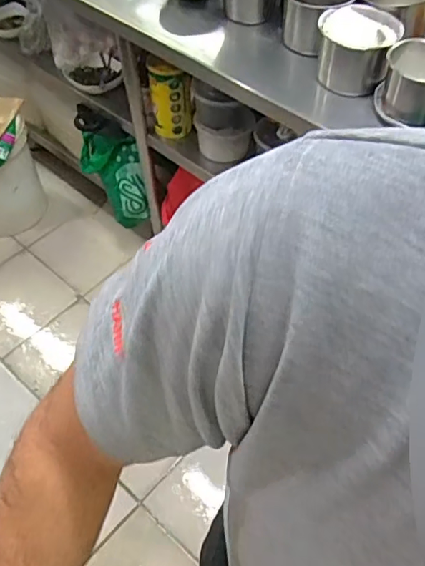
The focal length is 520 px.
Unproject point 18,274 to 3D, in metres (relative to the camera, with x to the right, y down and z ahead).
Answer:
(-0.649, -0.029, 1.788)

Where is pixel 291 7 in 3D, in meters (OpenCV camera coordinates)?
(0.140, -0.487, 0.908)

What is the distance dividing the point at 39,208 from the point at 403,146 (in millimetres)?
1774

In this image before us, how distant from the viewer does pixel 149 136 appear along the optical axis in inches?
53.24

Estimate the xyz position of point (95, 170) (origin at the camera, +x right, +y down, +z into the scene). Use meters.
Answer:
(-0.346, -0.335, 1.571)

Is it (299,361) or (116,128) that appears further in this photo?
(116,128)

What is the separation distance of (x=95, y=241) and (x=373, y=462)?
1.72m

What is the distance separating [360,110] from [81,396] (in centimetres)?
79.0

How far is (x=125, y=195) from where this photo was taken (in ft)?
5.11

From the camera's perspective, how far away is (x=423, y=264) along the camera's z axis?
6.44 inches

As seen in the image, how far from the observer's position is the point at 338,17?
2.886 feet

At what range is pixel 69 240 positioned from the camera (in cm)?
180.3

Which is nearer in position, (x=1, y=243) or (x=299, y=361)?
(x=299, y=361)

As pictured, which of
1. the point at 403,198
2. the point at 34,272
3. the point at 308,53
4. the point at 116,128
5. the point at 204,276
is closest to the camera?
the point at 403,198

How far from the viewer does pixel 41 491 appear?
0.32 meters

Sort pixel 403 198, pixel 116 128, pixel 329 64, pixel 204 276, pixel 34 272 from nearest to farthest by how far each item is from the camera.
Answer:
pixel 403 198, pixel 204 276, pixel 329 64, pixel 116 128, pixel 34 272

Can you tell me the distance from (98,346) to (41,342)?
4.794ft

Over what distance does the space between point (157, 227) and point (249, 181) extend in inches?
57.02

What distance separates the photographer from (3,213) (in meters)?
1.76

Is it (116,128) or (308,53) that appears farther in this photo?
(116,128)

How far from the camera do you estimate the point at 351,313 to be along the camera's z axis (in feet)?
0.56

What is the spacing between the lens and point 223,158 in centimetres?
125.2

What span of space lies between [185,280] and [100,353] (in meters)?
0.09
